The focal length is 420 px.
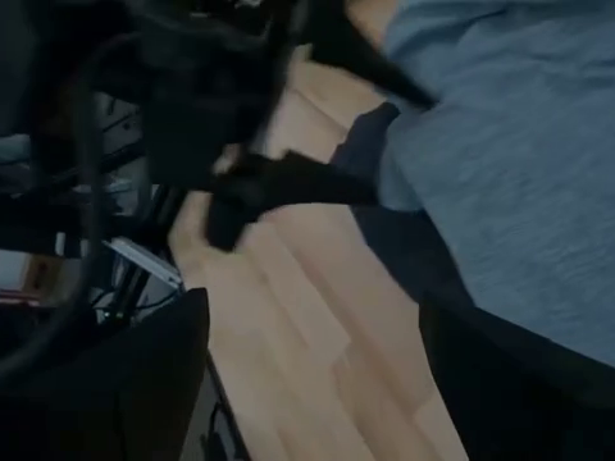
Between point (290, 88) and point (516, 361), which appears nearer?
point (516, 361)

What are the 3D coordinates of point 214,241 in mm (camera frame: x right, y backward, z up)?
(-59, -257, -7)

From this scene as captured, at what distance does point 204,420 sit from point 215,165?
418 mm

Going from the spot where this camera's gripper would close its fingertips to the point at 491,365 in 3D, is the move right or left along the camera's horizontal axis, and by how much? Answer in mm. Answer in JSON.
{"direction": "right", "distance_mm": 31}

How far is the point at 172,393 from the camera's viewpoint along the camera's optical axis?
7.8 cm

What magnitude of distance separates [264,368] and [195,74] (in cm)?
35.5

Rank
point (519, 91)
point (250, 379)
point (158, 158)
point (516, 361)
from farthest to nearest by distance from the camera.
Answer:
point (250, 379), point (519, 91), point (158, 158), point (516, 361)

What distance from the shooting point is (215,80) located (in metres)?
0.175

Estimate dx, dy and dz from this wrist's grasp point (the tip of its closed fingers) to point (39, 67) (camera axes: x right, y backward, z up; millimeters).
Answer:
(-103, -38, 81)

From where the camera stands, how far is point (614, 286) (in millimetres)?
182

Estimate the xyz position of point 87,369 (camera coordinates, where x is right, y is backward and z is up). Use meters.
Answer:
(-0.034, -0.061, -0.021)

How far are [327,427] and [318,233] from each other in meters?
0.181

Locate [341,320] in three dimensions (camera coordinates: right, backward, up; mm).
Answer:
(30, -382, -82)

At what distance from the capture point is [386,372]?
33.6cm

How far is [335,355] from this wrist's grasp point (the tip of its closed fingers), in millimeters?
287

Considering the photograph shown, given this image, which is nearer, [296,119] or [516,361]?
[516,361]

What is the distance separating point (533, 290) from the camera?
0.201m

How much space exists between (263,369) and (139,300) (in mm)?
406

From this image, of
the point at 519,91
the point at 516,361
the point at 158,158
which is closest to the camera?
the point at 516,361

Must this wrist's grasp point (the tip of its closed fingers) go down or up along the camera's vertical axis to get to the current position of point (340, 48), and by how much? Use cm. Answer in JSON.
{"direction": "up", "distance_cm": 10.6}

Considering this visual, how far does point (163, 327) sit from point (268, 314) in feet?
1.285

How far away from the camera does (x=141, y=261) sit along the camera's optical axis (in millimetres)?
637

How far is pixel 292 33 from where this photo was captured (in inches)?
7.94

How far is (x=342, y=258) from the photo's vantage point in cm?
39.5

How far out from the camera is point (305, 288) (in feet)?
1.395

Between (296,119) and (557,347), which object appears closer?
(557,347)

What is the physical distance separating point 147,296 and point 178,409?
71.8 centimetres
